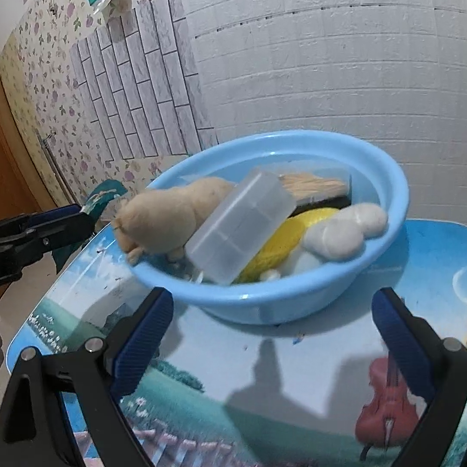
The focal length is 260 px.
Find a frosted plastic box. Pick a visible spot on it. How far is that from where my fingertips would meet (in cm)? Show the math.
Where the fingertips would meet: at (275, 287), depth ≈ 12.9 cm
Frosted plastic box: at (255, 209), depth ≈ 12.9 cm
Forward = object depth − fingertip depth = 12.9 − 12.9 = 0.0 cm
Right of the fingertips ≈ -1.0 cm
Down from the fingertips ≈ -3.9 cm
Total distance = √(forward² + right² + down²) = √(0.0² + (-1.0)² + (-3.9)²) = 4.0 cm
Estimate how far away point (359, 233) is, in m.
0.128
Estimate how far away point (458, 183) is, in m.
0.686
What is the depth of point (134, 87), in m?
0.786
